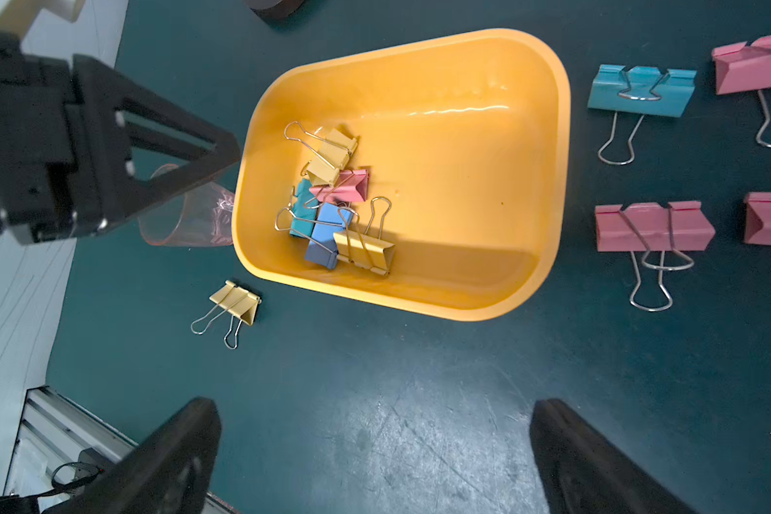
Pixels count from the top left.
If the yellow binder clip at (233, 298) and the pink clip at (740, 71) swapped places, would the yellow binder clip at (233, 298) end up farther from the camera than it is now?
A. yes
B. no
B
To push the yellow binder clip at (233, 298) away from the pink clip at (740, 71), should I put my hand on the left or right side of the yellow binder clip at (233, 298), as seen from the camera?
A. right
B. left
A
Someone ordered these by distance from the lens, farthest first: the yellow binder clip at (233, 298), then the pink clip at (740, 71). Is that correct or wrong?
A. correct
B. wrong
A
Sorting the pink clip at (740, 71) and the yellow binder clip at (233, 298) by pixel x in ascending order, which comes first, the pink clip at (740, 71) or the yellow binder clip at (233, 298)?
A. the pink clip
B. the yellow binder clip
B
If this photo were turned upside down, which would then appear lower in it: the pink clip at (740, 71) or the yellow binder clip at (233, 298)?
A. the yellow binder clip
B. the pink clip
B
